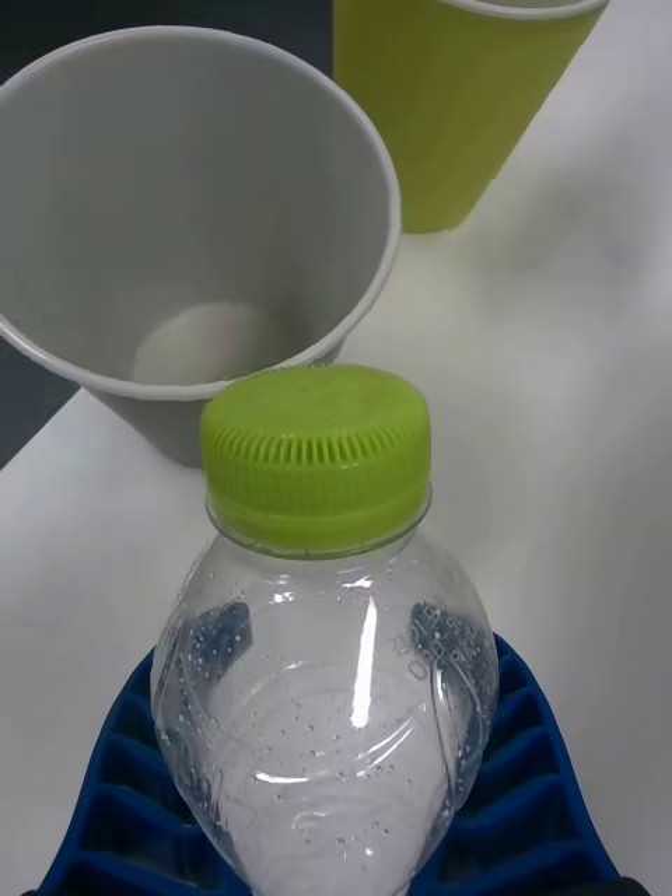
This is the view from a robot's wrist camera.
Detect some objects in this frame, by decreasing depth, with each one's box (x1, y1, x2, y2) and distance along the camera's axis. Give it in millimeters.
1. white paper cup: [0, 27, 400, 465], 376 mm
2. yellow-green paper cup: [333, 0, 608, 232], 365 mm

